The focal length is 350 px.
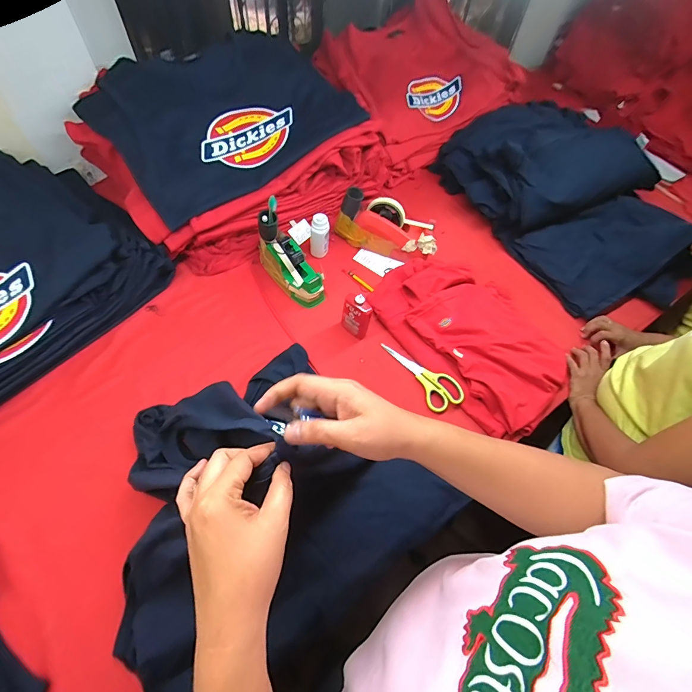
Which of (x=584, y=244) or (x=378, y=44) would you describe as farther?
(x=378, y=44)

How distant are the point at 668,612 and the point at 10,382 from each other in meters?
0.857

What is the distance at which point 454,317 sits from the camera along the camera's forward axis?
0.730m

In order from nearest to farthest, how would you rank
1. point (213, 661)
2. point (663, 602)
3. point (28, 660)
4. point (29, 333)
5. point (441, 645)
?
1. point (663, 602)
2. point (213, 661)
3. point (441, 645)
4. point (28, 660)
5. point (29, 333)

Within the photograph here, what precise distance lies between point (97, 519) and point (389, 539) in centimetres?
45.3

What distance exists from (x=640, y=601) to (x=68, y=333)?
2.736ft

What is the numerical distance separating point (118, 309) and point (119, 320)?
0.86 inches

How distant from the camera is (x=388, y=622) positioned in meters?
0.383

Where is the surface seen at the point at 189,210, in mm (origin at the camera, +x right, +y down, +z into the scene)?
(-296, -256, 667)

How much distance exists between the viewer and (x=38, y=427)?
1.935 ft

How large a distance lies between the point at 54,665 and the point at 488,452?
23.74 inches

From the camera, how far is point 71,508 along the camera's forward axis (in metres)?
0.546

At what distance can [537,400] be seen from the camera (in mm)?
677

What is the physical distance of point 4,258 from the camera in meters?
0.611

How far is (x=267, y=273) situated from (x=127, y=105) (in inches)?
15.68

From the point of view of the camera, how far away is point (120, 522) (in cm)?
54.2

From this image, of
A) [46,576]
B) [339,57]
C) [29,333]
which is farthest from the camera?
[339,57]

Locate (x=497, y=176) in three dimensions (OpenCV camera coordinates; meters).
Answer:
(0.377, -0.422, 0.876)

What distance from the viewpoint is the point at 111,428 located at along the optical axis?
606 millimetres

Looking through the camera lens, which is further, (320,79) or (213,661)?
(320,79)

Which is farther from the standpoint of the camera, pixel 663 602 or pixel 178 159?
pixel 178 159

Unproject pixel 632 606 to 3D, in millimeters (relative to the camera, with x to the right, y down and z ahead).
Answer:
(173, 157, 213)

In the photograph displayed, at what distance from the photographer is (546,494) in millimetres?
341
